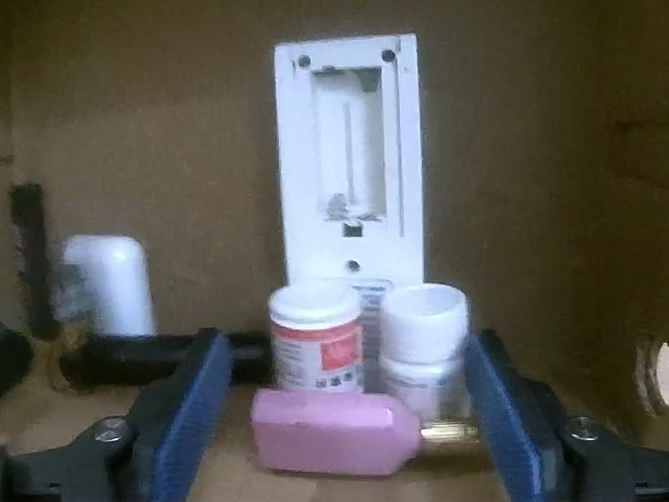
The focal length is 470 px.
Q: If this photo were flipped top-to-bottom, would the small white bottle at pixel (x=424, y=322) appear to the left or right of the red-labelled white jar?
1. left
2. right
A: 2. right
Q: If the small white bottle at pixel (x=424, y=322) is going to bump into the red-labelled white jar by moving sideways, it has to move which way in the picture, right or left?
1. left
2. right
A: 1. left
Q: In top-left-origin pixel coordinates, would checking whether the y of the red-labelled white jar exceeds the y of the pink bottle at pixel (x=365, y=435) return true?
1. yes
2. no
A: 2. no
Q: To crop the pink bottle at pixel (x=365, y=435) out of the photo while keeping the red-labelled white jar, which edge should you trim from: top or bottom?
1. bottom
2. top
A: 1. bottom
